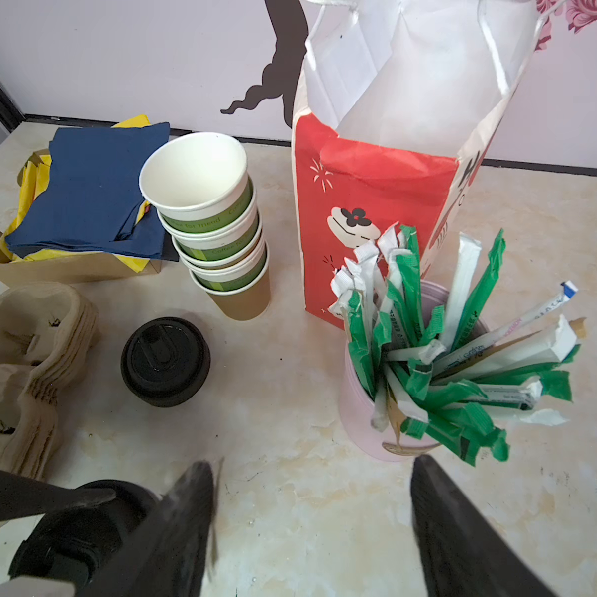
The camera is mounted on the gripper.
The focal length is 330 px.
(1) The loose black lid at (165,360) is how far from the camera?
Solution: 14.0 inches
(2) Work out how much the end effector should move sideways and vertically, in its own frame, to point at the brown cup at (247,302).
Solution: 2.6 inches to the left and 3.8 inches down
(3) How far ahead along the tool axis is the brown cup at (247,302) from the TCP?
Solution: 10.3 inches
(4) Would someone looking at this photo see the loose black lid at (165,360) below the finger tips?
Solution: no
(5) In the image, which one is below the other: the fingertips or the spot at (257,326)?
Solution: the fingertips
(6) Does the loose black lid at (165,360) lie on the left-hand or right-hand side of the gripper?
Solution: left
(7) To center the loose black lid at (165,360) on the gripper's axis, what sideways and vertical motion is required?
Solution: 5.9 inches to the left and 5.6 inches down
